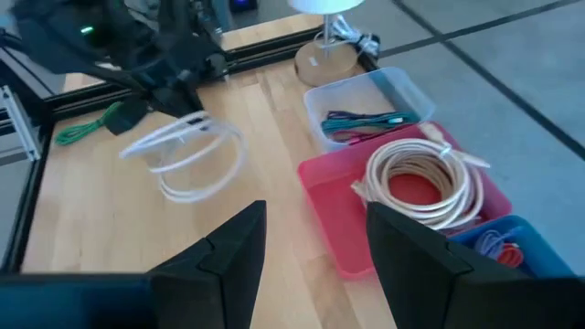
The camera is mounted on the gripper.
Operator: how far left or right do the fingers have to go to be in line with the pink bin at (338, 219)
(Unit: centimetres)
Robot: 6.6cm to the right
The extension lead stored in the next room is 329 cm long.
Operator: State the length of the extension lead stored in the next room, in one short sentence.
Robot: The extension lead is 329 cm long.
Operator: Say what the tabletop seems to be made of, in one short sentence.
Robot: The tabletop seems to be made of light-coloured wood.
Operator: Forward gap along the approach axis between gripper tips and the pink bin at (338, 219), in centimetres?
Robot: 31.7cm
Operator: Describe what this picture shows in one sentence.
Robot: A dark robotic gripper holds a loop of white cable over a wooden table, beside colourful bins of coiled cables and the base of a lamp.
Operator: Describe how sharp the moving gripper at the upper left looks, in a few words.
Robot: Blurry, as if in motion.
